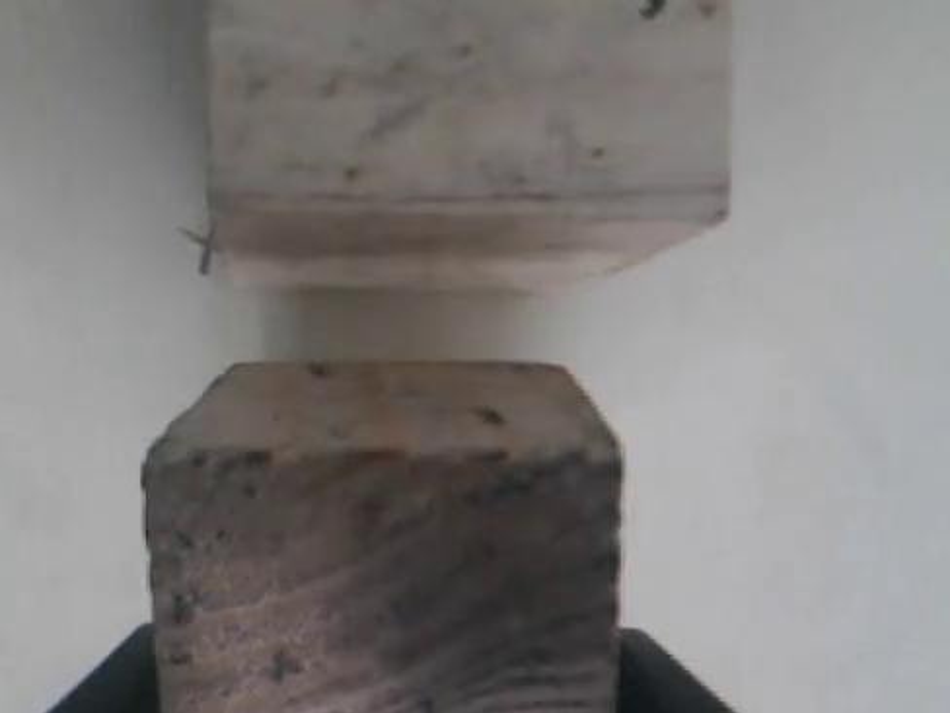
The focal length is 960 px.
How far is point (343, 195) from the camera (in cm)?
10.8
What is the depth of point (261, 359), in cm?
16.8
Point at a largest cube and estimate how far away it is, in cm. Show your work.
Pixel: (382, 540)
Opposite edges: (156, 621), (616, 621)
Apparent size = 616 − 156 = 460 px
Actual size ≈ 4.3 cm
Distance from the camera = focal length × actual size ÷ apparent size = 960 × 4.3 ÷ 460 = 9.0 cm
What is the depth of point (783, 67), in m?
0.17
